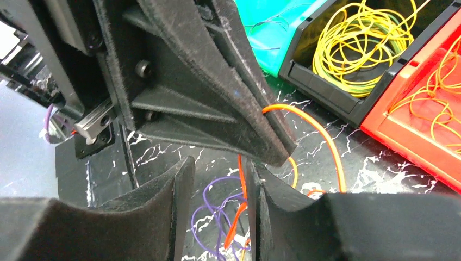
How far forward is the red plastic bin at (397, 129), measured from the fingertips along where the gripper points? Tell me briefly. -> Something like 2.6 inches.
Compute the distance along the gripper's forward axis from the finger tips to the black plastic bin at (349, 107). Tell me briefly. -> About 4.1 inches.
Where does the red plastic bin at (397, 129) sit laterally compared with the fingertips? Tell me briefly. -> About 6.8 inches right, I think.
Can you confirm the black plastic bin at (349, 107) lies to the right of the end effector? True or false? -> true
